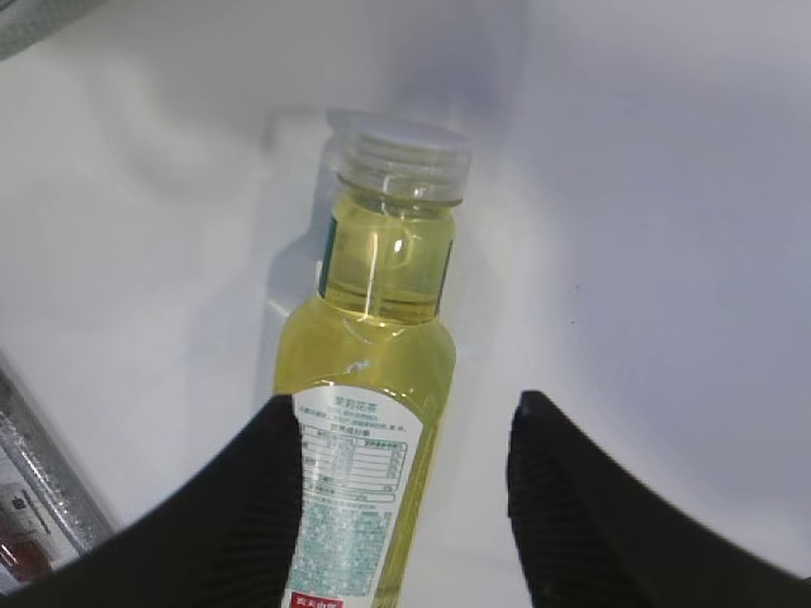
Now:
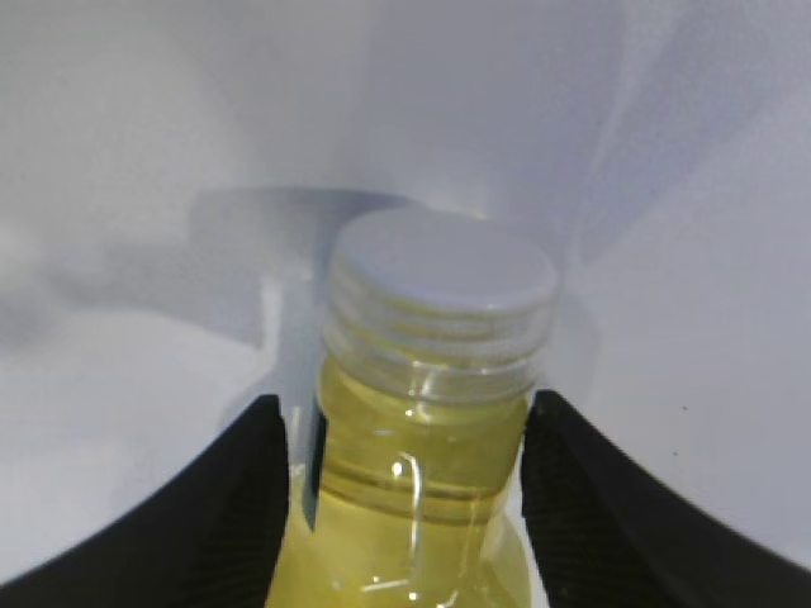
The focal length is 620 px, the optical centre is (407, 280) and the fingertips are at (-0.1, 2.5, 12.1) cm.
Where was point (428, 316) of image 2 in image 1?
[394, 147]
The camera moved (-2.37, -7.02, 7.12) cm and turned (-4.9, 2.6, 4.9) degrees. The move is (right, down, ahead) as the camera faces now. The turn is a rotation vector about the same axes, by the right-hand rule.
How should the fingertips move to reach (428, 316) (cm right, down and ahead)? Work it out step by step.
Same point in image 1: (394, 147)
Lens distortion: small
With the camera's turn undone = (394, 147) rotated by (4.9, -2.6, -4.9) degrees = (351, 93)
Shift in y = 93 - 316 = -223 px
Pixels from centre = 93 - 280 = -187 px
Depth = (focal length * move down - pixels from centre * move ahead) / shift = (620 * (-7.02) - (-187) * 7.12) / (-223) = (-4352.4 - (-1331.44)) / (-223) = -3020.96 / (-223) = 13.5 cm
Right of the camera = (x - centre x) * depth / focal length = (428 - 407) * 13.5 / 620 = 0.5 cm
Down from the camera = (y - centre y) * depth / focal length = (316 - 280) * 13.5 / 620 = 0.8 cm
From the fingertips = (right, down, depth) - fingertips = (0.5, 0.8, 13.5) - (-0.1, 2.5, 12.1) = (0.6, -1.7, 1.4) cm
Between the fingers? no
